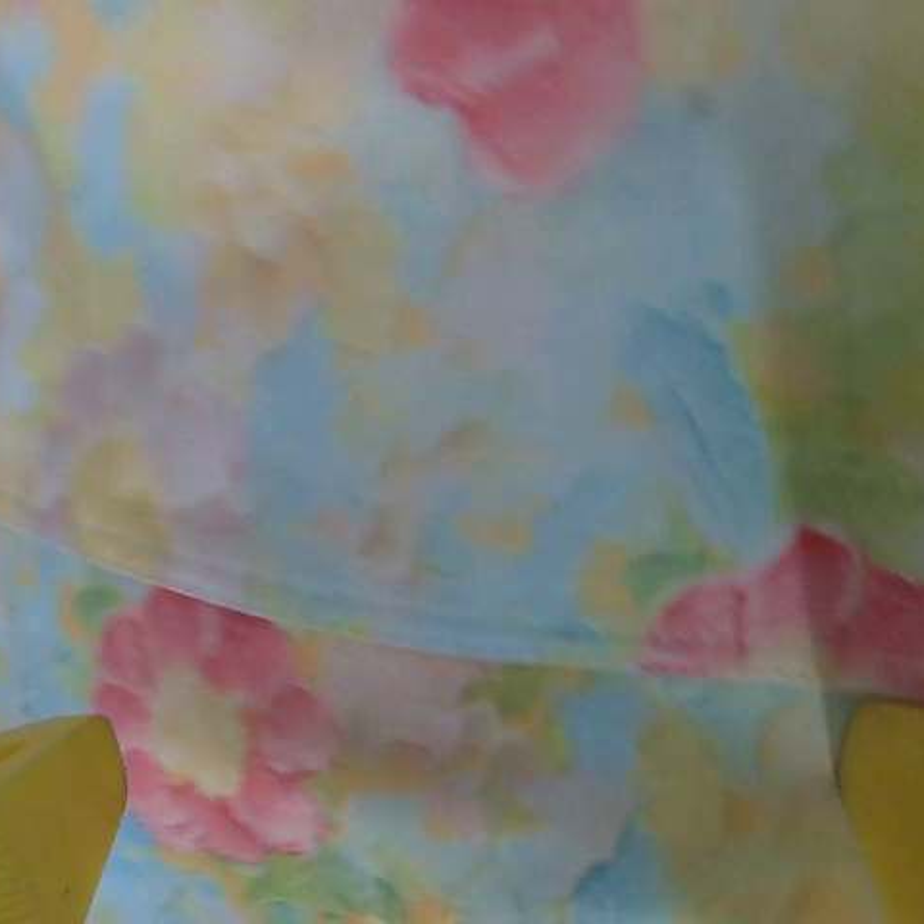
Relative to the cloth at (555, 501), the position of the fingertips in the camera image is lower.
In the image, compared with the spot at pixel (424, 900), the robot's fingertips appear higher.
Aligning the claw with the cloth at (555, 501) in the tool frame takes 1.0 centimetres right and 2.5 centimetres up.
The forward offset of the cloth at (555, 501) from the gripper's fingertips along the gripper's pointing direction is 1.8 centimetres.
